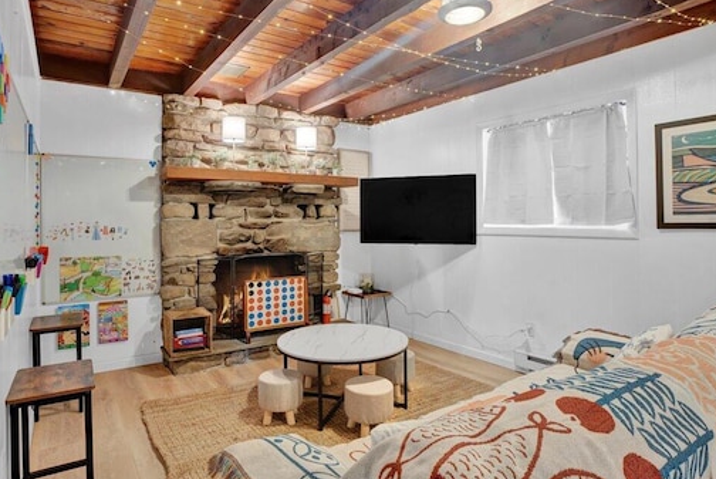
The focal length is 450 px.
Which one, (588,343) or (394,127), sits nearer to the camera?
(588,343)

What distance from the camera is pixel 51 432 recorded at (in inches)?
106

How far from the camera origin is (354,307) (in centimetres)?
518

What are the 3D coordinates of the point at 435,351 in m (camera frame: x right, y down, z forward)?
(0.73, 1.06, 4.34)

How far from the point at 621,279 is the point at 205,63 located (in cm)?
336

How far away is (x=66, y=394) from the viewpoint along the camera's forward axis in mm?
1697

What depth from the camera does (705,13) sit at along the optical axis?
266 cm

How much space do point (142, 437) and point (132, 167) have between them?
2213 millimetres

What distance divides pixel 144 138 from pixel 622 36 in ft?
12.3

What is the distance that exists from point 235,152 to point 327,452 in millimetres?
3379

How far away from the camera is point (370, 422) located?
263 cm

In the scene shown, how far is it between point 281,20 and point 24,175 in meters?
1.73

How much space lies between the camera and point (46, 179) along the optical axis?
11.1ft

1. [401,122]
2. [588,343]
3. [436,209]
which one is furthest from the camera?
[401,122]

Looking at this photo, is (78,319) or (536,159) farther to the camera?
(536,159)

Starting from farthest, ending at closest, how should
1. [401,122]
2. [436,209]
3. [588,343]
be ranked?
1. [401,122]
2. [436,209]
3. [588,343]

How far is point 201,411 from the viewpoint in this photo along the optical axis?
2.98m

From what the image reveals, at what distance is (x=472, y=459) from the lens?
791 mm

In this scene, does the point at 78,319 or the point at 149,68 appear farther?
the point at 149,68

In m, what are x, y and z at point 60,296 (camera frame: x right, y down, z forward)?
(-2.37, 0.45, 3.49)

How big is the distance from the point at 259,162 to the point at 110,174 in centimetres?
130

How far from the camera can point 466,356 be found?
419cm

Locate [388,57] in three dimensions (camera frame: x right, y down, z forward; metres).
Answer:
(0.23, -1.43, 3.48)
